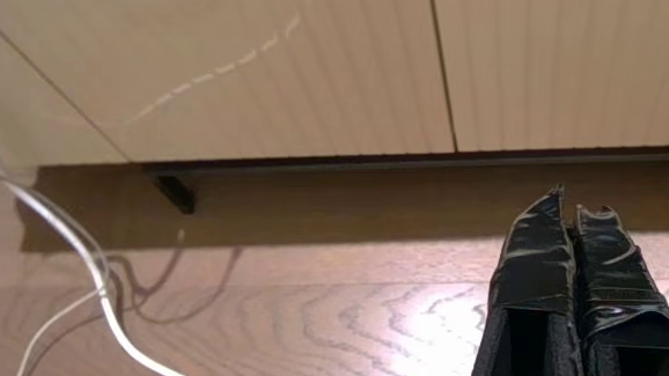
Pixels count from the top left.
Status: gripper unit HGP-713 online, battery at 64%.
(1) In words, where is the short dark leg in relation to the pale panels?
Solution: The short dark leg is under the pale panels.
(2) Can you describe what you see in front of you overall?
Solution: I see a shiny wood-grain floor with a pale, wood-look piece of furniture standing above it on a short dark leg. A white cable loops across the left side, and light reflects off the floor. My gripper's two black-wrapped fingers reach in from the lower right.
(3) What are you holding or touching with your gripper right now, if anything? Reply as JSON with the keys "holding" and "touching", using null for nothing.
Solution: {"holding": null, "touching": null}
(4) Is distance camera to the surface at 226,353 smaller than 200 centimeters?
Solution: Yes.
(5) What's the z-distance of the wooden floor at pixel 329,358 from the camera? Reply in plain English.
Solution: Seen from the camera, the wooden floor at pixel 329,358 lies at a depth of 79.9 centimeters.
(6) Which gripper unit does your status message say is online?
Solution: HGP-713
